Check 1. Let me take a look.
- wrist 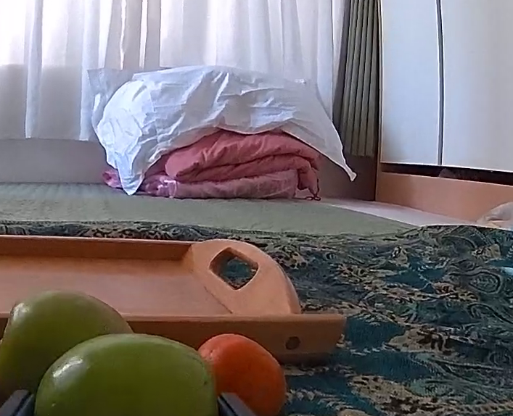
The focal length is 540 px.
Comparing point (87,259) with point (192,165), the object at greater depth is point (192,165).
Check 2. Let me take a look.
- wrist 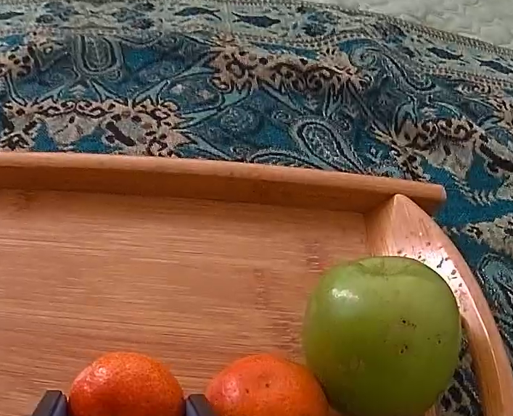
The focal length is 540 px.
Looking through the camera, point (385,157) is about 0.3 m away.
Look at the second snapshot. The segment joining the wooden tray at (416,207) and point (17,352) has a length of 0.2 m.
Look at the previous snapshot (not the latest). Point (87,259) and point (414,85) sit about 1.4 m from each other.
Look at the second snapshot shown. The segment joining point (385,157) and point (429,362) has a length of 0.2 m.
